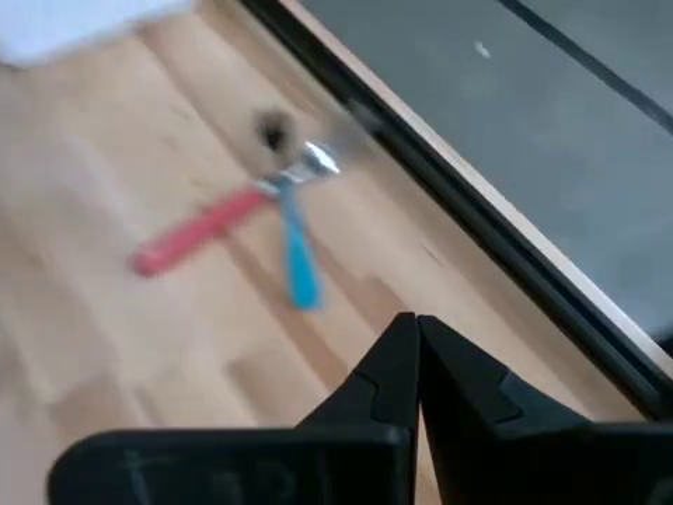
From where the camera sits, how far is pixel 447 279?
305 millimetres

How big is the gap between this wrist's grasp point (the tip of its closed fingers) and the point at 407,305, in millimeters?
193

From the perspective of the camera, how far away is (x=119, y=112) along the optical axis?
378 millimetres

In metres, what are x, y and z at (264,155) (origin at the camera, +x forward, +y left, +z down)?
(0.356, 0.054, -0.075)

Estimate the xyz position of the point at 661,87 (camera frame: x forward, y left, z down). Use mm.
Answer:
(1559, -1198, -608)

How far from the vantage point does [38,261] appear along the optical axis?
0.32m

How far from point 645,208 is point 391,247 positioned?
1379 mm

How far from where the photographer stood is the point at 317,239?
0.32 meters

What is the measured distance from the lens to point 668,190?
4.467 feet

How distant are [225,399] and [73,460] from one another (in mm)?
253

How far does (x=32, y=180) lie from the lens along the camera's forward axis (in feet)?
1.15

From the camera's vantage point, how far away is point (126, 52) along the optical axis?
16.11 inches

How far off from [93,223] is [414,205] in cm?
22.8

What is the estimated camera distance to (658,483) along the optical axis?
33 millimetres

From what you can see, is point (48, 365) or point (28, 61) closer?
point (48, 365)

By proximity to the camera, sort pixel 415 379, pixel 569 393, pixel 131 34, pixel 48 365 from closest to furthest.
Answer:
pixel 415 379 → pixel 569 393 → pixel 48 365 → pixel 131 34

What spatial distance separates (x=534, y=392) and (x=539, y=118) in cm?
164.5

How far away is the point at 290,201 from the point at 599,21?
6.445ft

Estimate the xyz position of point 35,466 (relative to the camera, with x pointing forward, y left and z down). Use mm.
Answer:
(264, 165, 118)

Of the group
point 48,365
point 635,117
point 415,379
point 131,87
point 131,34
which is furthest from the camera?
point 635,117

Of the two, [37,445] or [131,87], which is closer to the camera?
[37,445]

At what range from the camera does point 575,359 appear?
277 mm

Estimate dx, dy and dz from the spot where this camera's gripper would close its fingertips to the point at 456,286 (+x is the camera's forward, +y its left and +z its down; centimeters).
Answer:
(19.5, -6.1, 0.5)

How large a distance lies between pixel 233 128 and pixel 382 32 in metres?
1.52

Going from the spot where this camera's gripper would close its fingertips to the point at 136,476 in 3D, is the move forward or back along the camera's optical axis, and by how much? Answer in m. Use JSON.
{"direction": "back", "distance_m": 0.071}

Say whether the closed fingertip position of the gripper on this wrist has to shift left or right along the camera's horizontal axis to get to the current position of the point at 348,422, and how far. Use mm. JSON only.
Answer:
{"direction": "left", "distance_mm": 19}

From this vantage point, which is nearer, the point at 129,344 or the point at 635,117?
the point at 129,344
